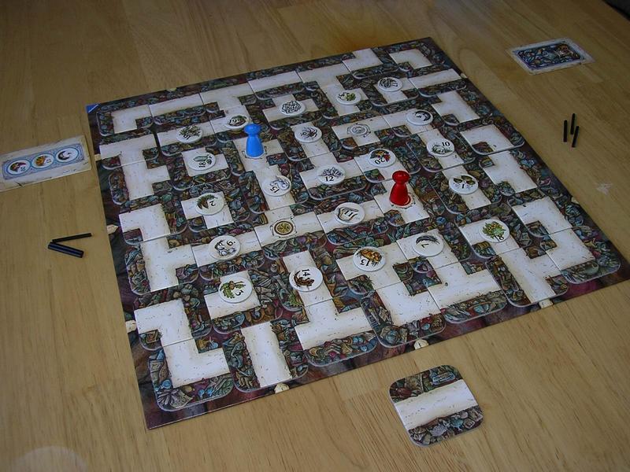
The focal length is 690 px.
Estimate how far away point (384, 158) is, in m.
0.598
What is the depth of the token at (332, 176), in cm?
58.9
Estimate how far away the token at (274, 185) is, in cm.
58.1
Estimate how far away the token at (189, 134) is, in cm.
62.8
